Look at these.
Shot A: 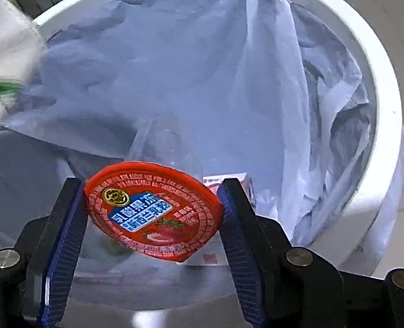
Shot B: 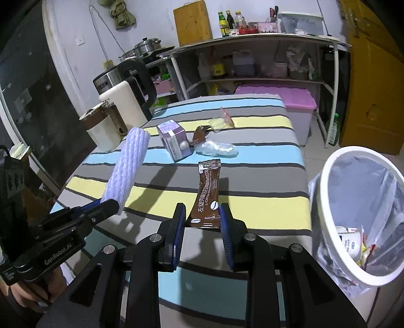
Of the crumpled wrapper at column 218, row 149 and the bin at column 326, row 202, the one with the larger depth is the crumpled wrapper.
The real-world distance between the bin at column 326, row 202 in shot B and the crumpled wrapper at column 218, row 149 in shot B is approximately 17.8 cm.
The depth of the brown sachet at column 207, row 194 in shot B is 13.4 cm.
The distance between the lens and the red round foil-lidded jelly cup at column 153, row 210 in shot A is 11.4 cm.
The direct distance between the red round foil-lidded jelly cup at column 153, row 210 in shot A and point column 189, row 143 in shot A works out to 20.4 cm.
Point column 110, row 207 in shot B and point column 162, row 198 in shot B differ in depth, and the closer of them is point column 110, row 207 in shot B.
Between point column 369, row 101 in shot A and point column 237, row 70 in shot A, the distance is 12.5 cm.
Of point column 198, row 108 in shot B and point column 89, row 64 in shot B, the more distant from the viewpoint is point column 89, row 64 in shot B.
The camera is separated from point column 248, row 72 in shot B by 95.2 cm.
